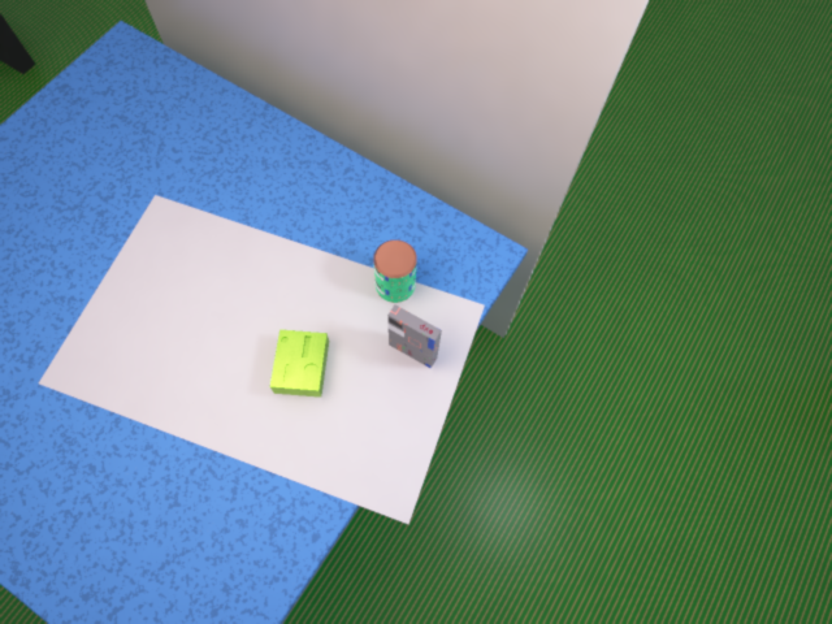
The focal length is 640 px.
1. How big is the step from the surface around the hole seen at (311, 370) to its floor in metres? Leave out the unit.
0.004
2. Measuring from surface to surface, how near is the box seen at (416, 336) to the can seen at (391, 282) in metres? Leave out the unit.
0.062
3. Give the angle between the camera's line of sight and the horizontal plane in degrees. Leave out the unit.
67
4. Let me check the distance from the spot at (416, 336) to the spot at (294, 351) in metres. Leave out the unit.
0.220
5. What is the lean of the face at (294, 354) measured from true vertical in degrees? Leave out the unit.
90
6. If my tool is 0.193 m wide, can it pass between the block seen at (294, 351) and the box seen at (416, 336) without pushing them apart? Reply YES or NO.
NO.
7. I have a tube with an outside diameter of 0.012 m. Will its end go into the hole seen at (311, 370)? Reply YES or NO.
YES.
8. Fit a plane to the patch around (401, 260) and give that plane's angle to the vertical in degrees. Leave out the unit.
90
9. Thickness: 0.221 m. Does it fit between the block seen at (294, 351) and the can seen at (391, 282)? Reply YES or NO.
NO.
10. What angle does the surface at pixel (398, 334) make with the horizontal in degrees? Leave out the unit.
90
